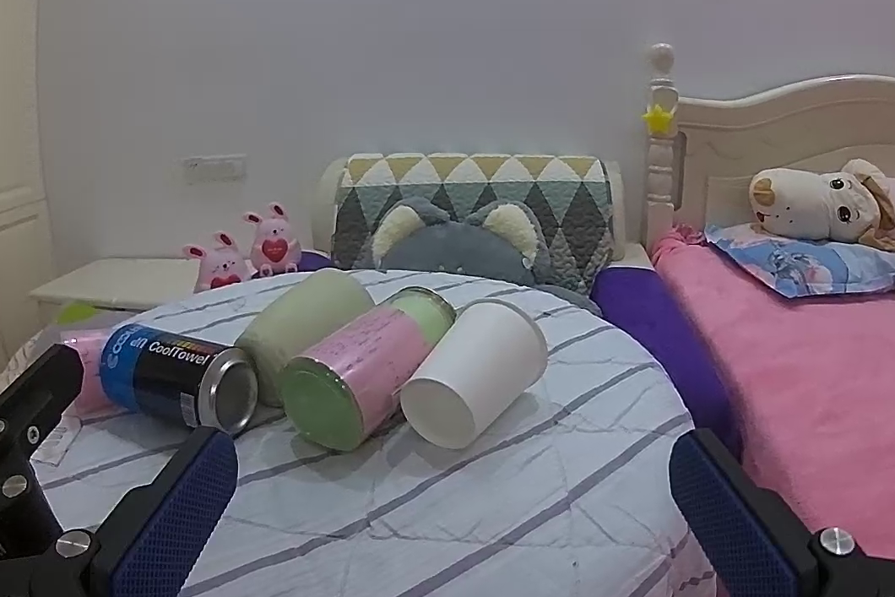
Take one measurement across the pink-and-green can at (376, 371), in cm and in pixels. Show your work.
True size ~ 6.0 cm
Edge pixels: (345, 325), (399, 405)
Size in pixels = sqrt((399 - 345)**2 + (405 - 325)**2) = 97 px
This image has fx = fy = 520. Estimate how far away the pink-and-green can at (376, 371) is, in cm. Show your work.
Distance = focal length * true size / size in pixels = 520 * 6.0 / 97 = 32.2 cm
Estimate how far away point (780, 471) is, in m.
0.474
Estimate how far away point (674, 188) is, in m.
1.231
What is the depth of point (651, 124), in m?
1.153
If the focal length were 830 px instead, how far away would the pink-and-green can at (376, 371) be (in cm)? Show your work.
Distance = focal length * true size / size in pixels = 830 * 6.0 / 97 = 51.3 cm
